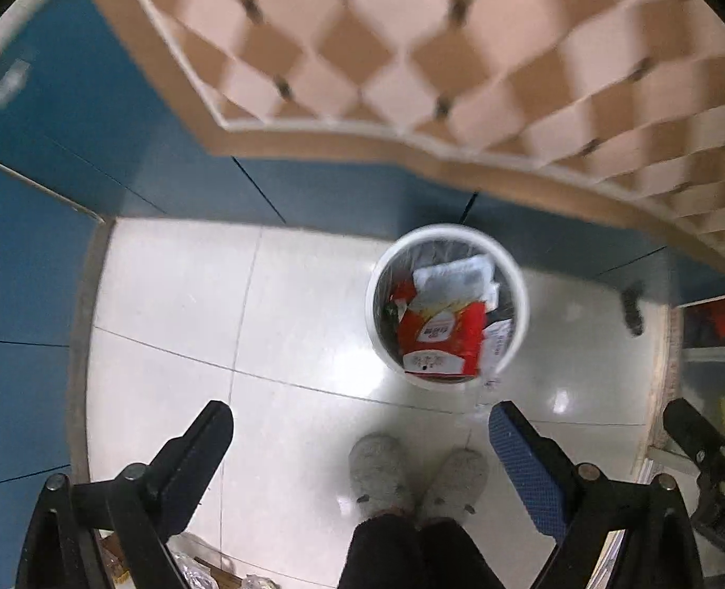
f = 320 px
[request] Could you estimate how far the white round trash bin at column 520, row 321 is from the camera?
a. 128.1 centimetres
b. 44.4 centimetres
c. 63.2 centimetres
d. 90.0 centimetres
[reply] b
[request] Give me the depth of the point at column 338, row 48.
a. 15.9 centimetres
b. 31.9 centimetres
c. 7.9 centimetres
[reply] a
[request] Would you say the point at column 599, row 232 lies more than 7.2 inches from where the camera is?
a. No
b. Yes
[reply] b
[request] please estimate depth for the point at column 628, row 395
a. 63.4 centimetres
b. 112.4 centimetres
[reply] a
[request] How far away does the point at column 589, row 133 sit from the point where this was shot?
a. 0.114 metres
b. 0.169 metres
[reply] b
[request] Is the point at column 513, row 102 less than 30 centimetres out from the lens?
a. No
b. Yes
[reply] b
